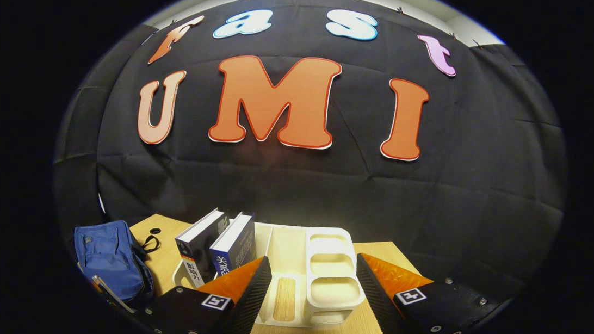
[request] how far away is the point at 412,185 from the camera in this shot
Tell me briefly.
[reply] 46.2 cm, roughly.
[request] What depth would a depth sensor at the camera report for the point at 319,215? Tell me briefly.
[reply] Somewhere near 50.3 cm.
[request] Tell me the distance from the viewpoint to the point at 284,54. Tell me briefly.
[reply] About 40.1 cm from the camera.
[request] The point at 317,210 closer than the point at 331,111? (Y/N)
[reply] N
